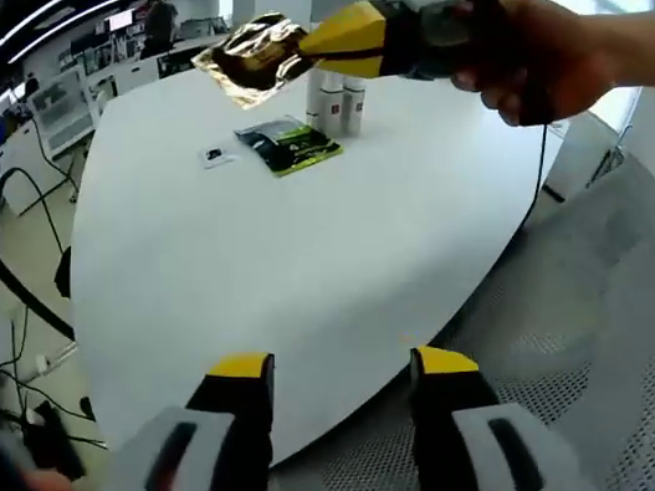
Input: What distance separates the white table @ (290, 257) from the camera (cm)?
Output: ~24.9 centimetres
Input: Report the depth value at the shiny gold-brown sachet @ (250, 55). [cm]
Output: ~11.0 centimetres
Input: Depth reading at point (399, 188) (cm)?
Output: ~32.8 centimetres
